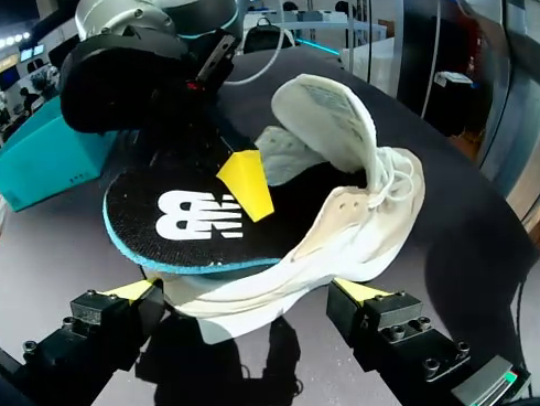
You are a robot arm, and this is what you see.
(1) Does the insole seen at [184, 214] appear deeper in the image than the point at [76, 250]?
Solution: Nope
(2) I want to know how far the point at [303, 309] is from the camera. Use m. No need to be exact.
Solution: The camera is 0.19 meters from the point at [303, 309].
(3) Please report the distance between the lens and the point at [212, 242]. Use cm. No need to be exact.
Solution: Somewhere near 10 centimeters.
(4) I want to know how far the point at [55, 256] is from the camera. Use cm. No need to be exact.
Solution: It's 23 centimeters away.
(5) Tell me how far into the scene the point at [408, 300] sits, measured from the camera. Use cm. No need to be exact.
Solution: I'd estimate 7 centimeters.
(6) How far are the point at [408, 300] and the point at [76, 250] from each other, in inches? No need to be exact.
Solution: Roughly 14 inches.
